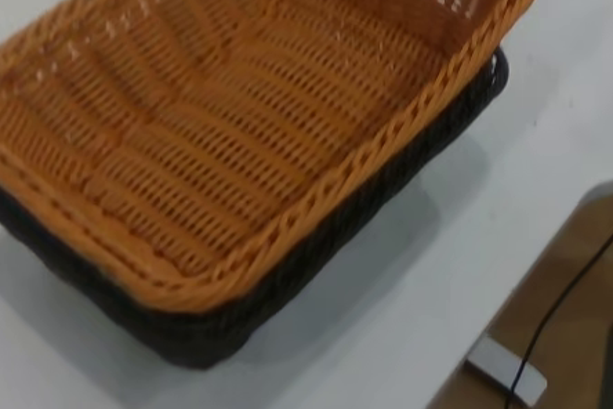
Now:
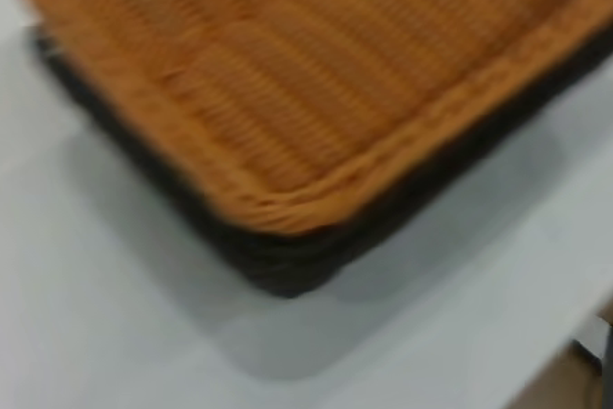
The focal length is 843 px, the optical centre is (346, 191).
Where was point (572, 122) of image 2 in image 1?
[445, 187]
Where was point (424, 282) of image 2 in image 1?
[327, 341]
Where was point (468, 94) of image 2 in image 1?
[342, 178]
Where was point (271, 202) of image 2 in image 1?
[181, 285]
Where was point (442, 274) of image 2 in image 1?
[343, 332]
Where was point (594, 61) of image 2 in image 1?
[451, 137]
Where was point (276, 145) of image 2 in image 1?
[186, 233]
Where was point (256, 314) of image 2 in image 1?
[179, 386]
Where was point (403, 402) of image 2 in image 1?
out of view
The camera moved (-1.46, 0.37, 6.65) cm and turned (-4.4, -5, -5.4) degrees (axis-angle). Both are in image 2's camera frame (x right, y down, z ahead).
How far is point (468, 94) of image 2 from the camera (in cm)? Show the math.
Match in image 1: (342, 178)
Lens distortion: small
Without the rotation = (342, 178) rotated by (4.4, 5, 5.4) degrees = (420, 116)
Disparity in x = 420 − 468 = -48 px
Pixels from centre = 420 − 346 = 74 px
Depth = (focal length × move right − pixels from centre × move ahead) ÷ disparity = (843 × (-1.46) − 74 × 6.65) ÷ (-48) = (-1230.78 − 492.1) ÷ (-48) = -1722.88 ÷ (-48) = 35.9 cm
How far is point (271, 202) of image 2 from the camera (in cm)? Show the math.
Match in image 1: (181, 285)
Lens distortion: small
Without the rotation = (181, 285) rotated by (4.4, 5, 5.4) degrees = (252, 207)
Disparity in x = 252 − 271 = -19 px
Pixels from centre = 252 − 346 = -94 px
Depth = (focal length × move right − pixels from centre × move ahead) ÷ disparity = (843 × (-1.46) − (-94) × 6.65) ÷ (-19) = (-1230.78 − (-625.1)) ÷ (-19) = -605.68 ÷ (-19) = 31.9 cm
